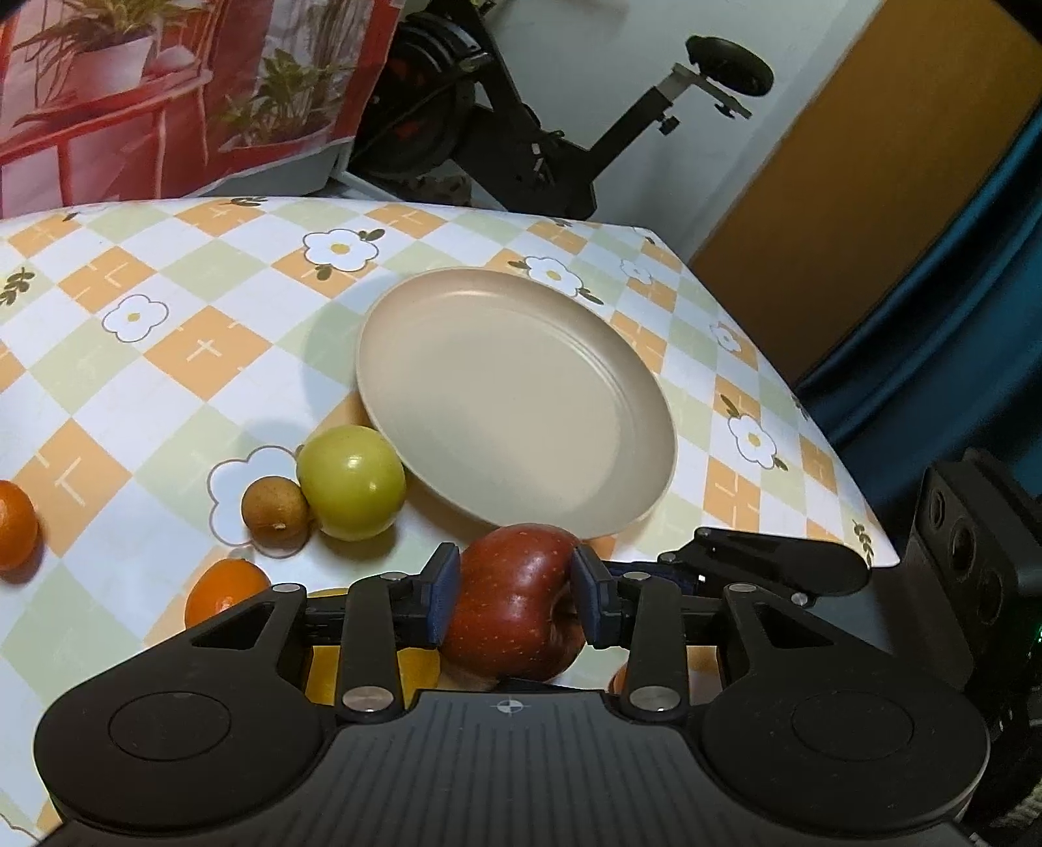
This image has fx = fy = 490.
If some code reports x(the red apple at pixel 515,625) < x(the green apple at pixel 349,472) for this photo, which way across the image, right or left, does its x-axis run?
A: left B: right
A
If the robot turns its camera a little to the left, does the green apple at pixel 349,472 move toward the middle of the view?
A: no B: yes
B
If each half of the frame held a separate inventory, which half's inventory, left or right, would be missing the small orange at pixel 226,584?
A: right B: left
A
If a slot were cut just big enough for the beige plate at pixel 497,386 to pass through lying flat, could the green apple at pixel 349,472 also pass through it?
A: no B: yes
B
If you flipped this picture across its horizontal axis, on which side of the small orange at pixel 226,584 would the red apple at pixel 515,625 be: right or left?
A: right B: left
A
